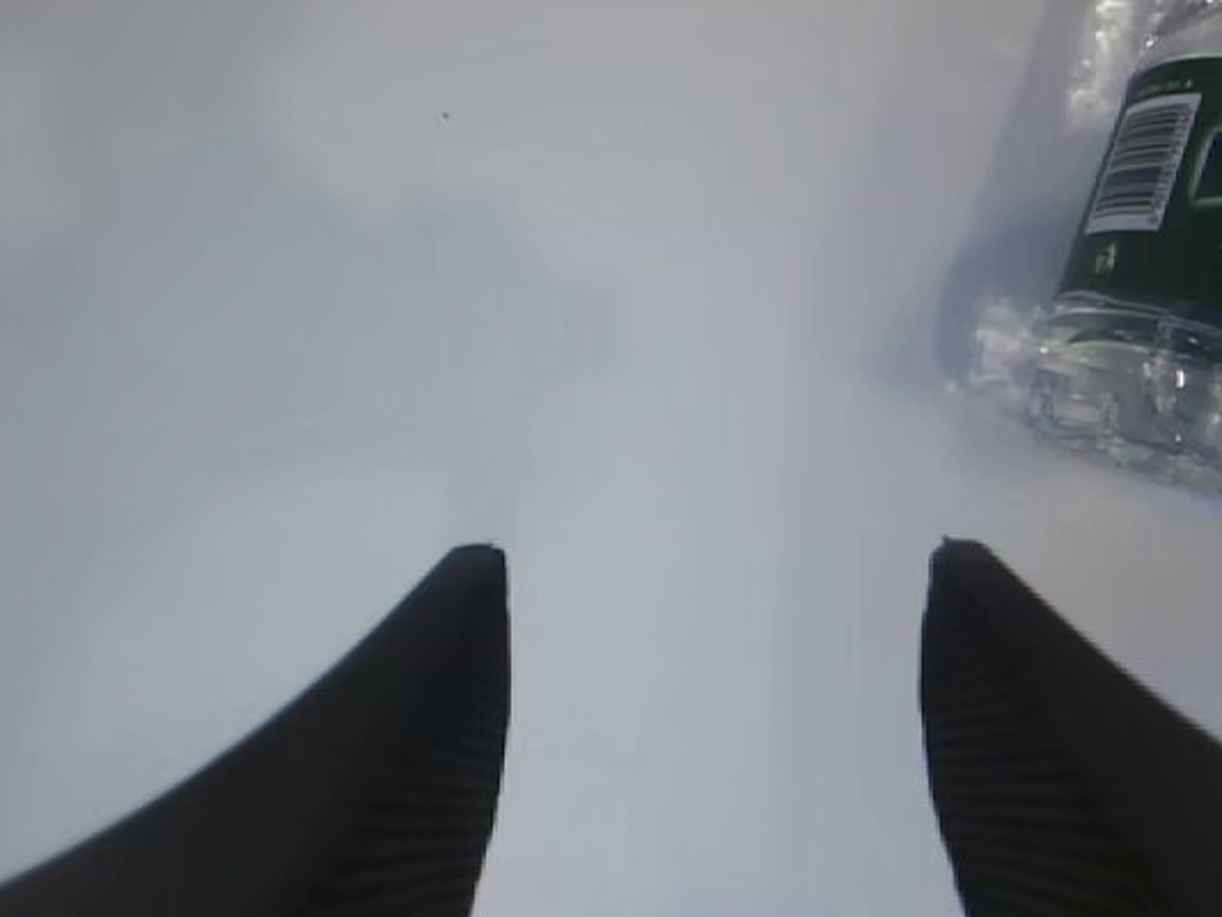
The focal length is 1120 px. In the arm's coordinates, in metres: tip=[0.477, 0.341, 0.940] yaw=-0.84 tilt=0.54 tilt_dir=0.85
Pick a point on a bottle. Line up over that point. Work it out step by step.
Bottle: at (1193, 338)
Going straight down, the gripper lands at: (749, 564)
Error right in the image ≈ 0.090 m
Error up in the image ≈ 0.048 m
Image right, in the arm's axes = (cos(yaw), sin(yaw)) = (cos(-0.84), sin(-0.84)) = (0.667, -0.745)
Image up, in the arm's axes = (-sin(yaw), cos(yaw)) = (0.745, 0.667)
Move = error right × image right + error up × image up = 0.090 × (0.667, -0.745) + 0.048 × (0.745, 0.667) = (0.096, -0.035) m
Goal = tip + move = (0.477, 0.341) + (0.096, -0.035) = (0.573, 0.306) m
Length of the move = √(0.096² + (-0.035)²) = 0.102 m
Already lined up (within 0.02 m)? 0.102 ≥ 0.02, so no
